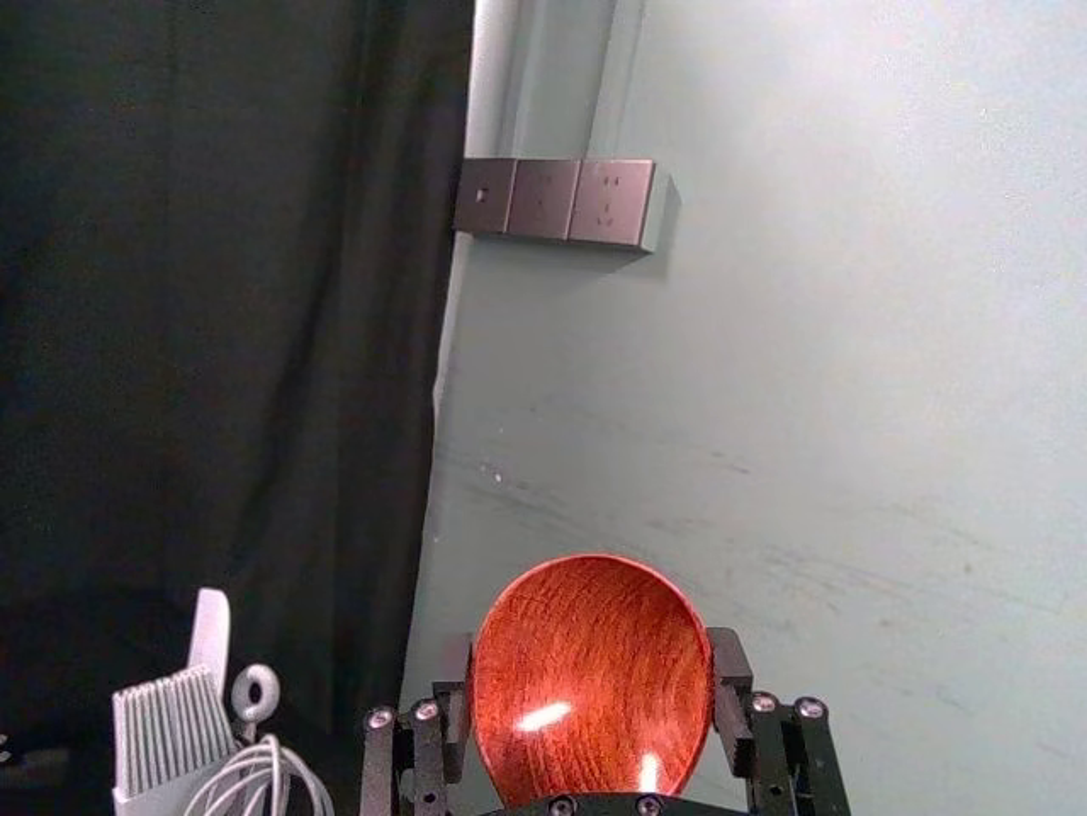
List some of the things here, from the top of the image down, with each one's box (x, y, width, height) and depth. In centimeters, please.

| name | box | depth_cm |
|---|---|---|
| black curtain | [0, 0, 472, 748] | 71.3 |
| wall power socket | [455, 158, 214, 94] | 69.0 |

